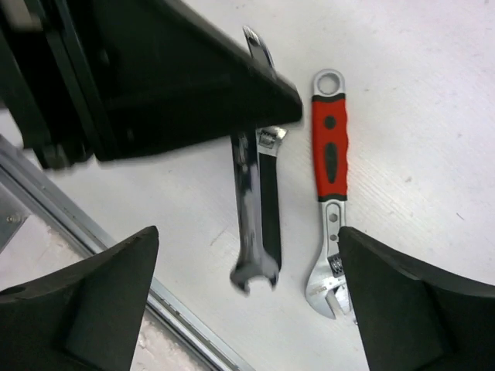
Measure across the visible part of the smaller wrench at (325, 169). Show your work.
Real span ≈ 25.2 cm
Edges: (323, 70), (329, 317)
Apparent span = sqrt((329 - 323)^2 + (317 - 70)^2) = 247 px
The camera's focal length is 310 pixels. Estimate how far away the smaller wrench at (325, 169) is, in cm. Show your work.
Depth = focal length * real span / apparent span = 310 * 25.2 / 247 = 31.6 cm
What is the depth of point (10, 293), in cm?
7.5
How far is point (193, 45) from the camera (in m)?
0.111
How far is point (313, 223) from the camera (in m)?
0.320
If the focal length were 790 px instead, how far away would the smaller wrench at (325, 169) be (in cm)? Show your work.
Depth = focal length * real span / apparent span = 790 * 25.2 / 247 = 80.6 cm
